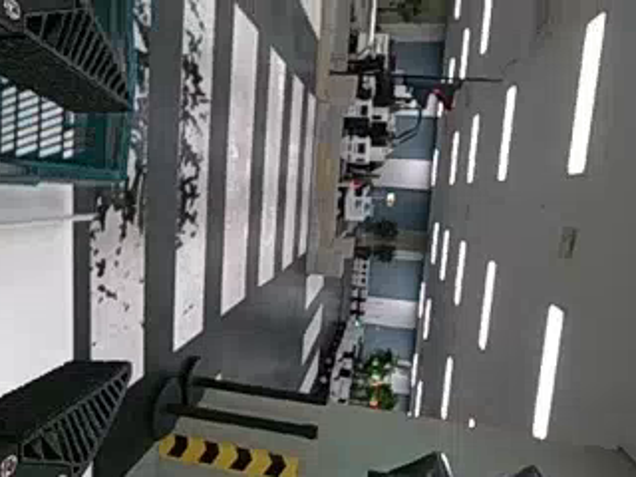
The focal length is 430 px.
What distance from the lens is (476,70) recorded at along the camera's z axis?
852.0 cm

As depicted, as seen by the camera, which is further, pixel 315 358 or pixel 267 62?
pixel 315 358

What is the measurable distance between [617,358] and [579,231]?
1.11m

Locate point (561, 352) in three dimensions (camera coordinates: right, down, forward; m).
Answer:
(2.027, 0.956, 3.697)

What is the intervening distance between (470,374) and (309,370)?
2674 mm

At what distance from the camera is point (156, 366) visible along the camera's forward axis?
90.48 inches

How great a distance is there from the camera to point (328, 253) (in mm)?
6697

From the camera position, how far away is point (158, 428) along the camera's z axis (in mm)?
2306

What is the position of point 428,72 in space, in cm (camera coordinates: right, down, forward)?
(341.8, -518.9, 1358.3)

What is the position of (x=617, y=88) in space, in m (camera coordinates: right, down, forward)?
(2.138, -1.079, 3.180)

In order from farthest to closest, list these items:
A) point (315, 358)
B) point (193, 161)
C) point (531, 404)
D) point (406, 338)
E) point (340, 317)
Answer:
1. point (406, 338)
2. point (340, 317)
3. point (315, 358)
4. point (531, 404)
5. point (193, 161)

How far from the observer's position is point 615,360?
9.445 ft

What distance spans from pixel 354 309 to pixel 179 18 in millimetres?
12818

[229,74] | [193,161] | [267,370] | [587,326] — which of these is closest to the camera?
[193,161]

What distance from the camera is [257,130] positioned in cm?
367.0

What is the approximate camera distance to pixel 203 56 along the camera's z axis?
252.5 centimetres

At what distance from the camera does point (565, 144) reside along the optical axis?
13.194 feet

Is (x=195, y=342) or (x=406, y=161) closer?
(x=195, y=342)

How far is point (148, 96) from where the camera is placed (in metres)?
2.00

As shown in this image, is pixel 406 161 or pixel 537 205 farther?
pixel 406 161

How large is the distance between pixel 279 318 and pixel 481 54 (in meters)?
6.33

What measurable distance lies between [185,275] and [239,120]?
1311 millimetres

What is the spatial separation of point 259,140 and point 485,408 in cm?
457.7
